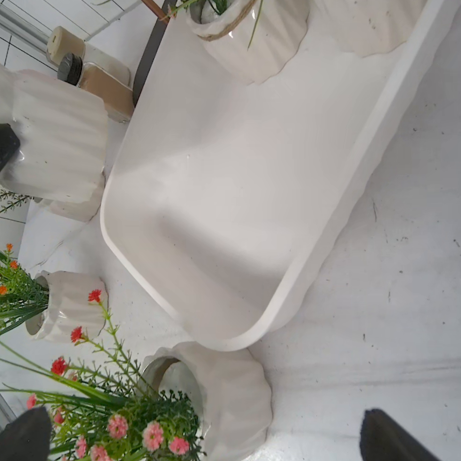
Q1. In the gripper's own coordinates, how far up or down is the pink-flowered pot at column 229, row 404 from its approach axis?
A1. 10.4 centimetres down

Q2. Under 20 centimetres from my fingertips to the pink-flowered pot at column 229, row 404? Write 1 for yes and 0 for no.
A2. 1

